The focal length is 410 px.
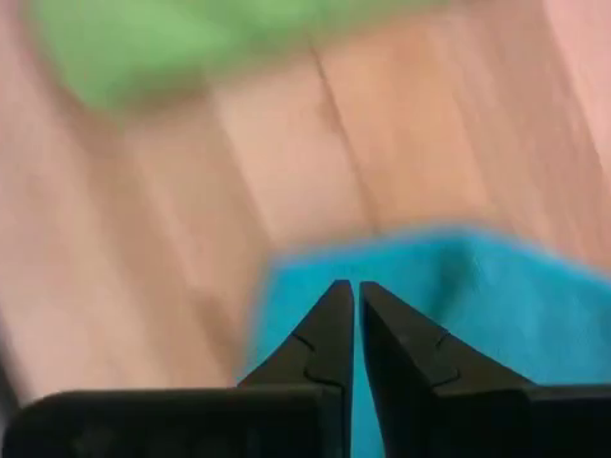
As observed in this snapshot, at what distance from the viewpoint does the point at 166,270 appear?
0.190m

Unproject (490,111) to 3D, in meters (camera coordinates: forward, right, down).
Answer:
(0.161, 0.074, -0.047)

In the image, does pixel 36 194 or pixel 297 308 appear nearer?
pixel 297 308

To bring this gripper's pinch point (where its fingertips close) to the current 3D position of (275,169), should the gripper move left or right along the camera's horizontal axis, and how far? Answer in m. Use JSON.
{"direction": "left", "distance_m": 0.029}

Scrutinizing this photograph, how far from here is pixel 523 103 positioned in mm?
159

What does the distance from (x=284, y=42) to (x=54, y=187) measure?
0.406 ft

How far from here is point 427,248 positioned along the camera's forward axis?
167mm

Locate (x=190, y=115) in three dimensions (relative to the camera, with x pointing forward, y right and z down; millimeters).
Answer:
(181, -49, -49)

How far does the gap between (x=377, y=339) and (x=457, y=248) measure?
9.0cm

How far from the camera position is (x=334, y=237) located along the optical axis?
17.6cm

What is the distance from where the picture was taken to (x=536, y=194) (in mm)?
161

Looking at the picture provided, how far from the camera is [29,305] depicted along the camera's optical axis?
0.665ft

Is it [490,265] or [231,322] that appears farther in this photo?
[231,322]

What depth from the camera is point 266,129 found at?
177mm

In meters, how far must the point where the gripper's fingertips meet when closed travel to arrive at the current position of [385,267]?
0.064

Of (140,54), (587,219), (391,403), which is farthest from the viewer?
(140,54)

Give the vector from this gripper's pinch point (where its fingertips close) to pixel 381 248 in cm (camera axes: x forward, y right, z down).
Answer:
(6.2, 1.5, -1.0)

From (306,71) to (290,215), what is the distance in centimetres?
6.0

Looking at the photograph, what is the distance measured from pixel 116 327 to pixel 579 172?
211mm

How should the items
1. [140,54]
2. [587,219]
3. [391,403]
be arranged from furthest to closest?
[140,54] > [587,219] > [391,403]

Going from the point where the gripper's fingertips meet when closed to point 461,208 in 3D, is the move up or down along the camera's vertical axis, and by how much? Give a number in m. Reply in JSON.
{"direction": "up", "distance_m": 0.027}

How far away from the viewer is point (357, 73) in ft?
0.552

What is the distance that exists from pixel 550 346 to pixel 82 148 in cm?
21.9

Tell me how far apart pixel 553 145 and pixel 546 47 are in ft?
0.125

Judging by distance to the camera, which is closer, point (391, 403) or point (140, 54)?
point (391, 403)

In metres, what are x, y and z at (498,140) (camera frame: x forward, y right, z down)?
(0.162, 0.077, -0.035)

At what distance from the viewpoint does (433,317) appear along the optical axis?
0.168 metres
